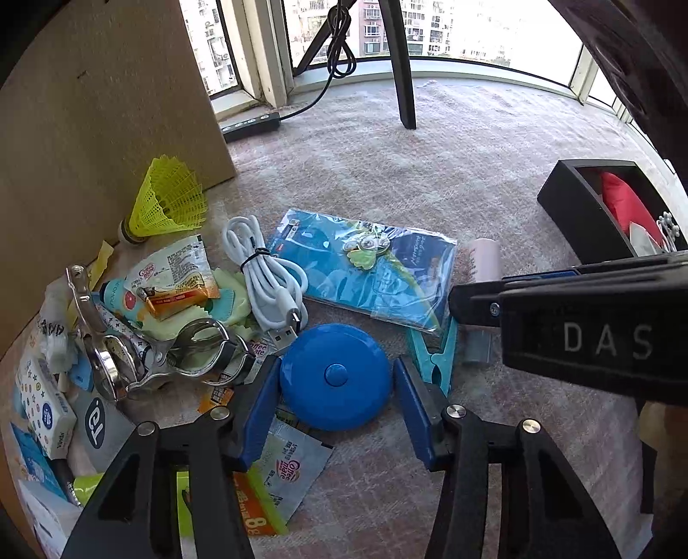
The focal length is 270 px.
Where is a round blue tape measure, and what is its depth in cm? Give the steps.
Position in the image: (335, 375)
Endpoints: (280, 377), (391, 377)
Span in the image = 391 − 280 = 111 px
True span ≈ 4.8 cm
Depth = focal length × true span / span in the image = 270 × 4.8 / 111 = 11.7 cm
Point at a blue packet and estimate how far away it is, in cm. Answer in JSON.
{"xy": [392, 274], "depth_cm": 12.9}
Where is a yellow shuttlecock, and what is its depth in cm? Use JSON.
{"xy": [170, 202], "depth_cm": 17.0}
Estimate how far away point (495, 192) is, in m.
0.172
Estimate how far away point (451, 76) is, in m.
0.290
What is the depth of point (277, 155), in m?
0.198
